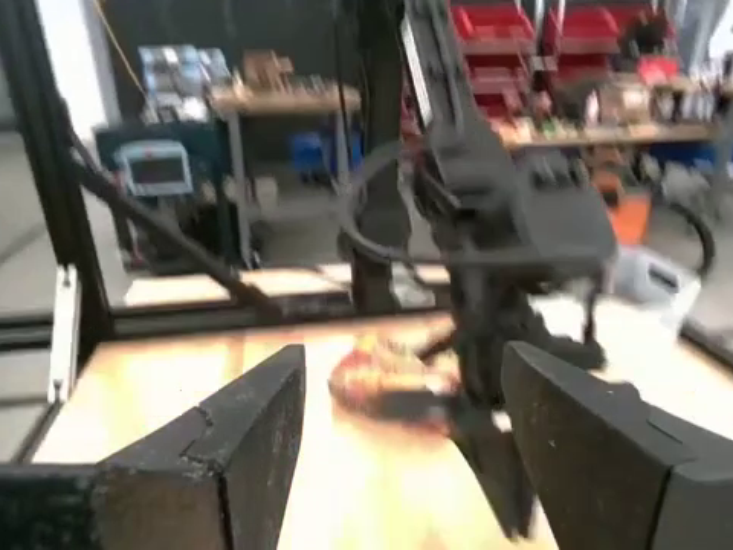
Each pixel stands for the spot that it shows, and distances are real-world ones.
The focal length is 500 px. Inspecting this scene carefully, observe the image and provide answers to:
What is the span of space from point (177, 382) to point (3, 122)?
207.50 inches

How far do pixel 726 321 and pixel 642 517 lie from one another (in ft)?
9.038

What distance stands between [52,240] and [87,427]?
0.720 feet

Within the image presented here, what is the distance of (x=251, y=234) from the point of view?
9.904ft

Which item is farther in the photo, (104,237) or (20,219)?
(20,219)

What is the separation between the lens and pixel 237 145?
254.3 cm

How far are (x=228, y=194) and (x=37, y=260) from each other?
1322 millimetres

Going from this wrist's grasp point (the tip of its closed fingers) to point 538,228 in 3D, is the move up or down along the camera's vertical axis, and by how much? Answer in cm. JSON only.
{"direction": "up", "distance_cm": 4.5}

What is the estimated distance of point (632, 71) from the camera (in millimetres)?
3642

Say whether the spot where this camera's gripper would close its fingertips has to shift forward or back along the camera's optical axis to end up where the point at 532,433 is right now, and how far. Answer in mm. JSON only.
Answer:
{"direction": "back", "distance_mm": 17}

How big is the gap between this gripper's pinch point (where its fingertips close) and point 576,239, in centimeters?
20.9

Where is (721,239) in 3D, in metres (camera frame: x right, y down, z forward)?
(2.316, -0.234, 3.260)

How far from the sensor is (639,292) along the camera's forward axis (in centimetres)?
66.9

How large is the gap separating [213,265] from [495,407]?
0.393 m

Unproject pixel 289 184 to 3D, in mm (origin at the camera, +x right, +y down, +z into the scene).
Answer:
(-530, -621, 3381)

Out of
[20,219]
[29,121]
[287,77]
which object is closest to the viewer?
[29,121]

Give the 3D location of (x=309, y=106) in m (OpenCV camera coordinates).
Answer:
(-0.301, -0.881, 2.582)

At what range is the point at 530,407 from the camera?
92mm

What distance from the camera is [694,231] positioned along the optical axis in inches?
129.87

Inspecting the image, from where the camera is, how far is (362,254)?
0.635 m

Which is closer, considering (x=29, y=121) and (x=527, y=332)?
(x=527, y=332)

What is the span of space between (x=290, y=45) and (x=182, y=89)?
1694mm

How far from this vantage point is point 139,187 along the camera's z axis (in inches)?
92.85

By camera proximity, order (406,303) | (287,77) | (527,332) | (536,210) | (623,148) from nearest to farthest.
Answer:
(536,210) → (527,332) → (406,303) → (287,77) → (623,148)

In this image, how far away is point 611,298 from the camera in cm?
71.4

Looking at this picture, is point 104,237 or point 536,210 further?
point 104,237

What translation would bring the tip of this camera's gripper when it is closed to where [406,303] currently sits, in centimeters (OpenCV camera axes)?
(4.5, 1.9, 55.3)
